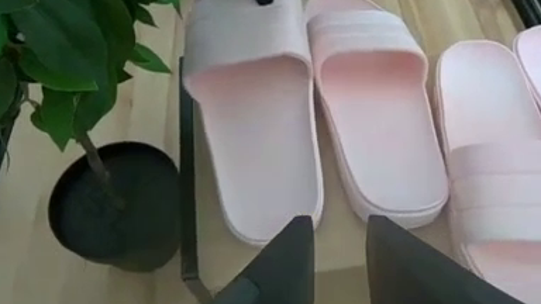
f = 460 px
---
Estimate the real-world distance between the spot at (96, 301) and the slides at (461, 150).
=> 382 mm
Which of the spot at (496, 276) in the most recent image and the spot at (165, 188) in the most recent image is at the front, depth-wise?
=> the spot at (496, 276) in the most recent image
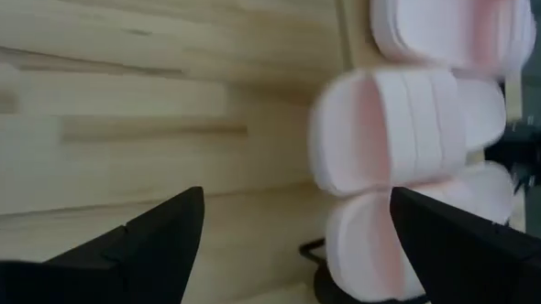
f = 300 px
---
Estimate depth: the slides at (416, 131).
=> 228 mm
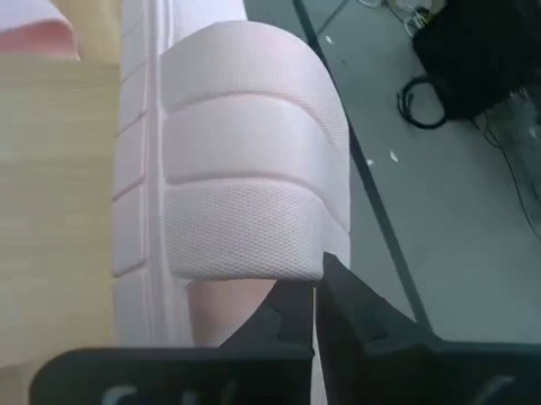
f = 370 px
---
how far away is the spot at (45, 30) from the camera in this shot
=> 366 mm
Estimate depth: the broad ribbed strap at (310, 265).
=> 93 mm
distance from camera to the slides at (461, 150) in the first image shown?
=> 324 mm
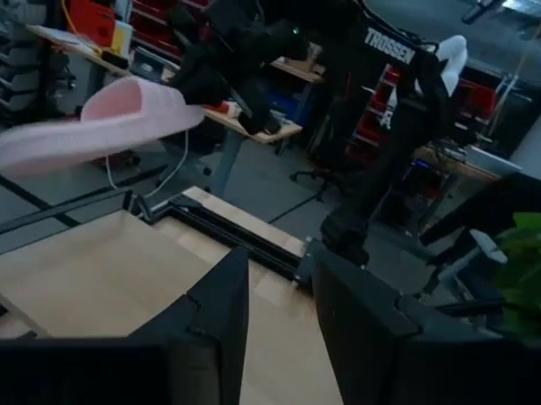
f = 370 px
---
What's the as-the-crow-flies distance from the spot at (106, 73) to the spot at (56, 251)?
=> 3038 mm
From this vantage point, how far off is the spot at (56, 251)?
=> 372 mm
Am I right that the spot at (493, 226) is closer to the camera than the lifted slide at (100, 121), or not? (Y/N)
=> N
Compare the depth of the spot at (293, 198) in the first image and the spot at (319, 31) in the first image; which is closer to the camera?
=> the spot at (293, 198) in the first image
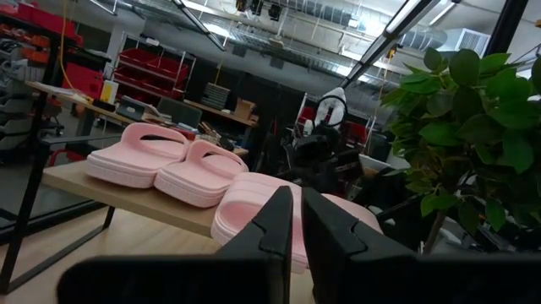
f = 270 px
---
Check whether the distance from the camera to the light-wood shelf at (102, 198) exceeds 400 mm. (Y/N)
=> N
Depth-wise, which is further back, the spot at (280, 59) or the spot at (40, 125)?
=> the spot at (280, 59)
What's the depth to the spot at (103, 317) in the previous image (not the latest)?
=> 322 mm
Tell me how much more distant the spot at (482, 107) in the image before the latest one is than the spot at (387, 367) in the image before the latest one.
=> 4103 mm
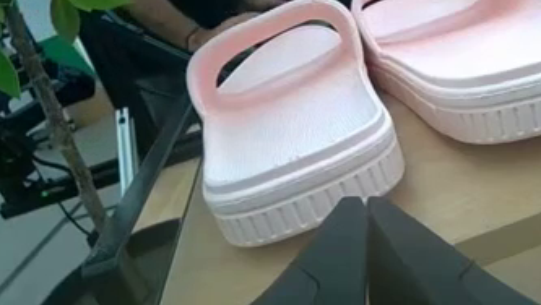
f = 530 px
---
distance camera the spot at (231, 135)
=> 228 mm
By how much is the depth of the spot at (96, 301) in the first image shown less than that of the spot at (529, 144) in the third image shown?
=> 1872 mm
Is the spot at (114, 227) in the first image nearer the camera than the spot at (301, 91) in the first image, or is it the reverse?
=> the spot at (301, 91) in the first image
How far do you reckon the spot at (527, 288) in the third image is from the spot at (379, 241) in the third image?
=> 1083 mm
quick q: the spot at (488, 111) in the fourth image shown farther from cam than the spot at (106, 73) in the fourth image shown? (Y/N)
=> Y
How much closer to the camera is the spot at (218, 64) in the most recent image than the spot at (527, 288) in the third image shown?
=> 1751 mm
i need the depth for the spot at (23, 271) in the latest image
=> 3227 mm
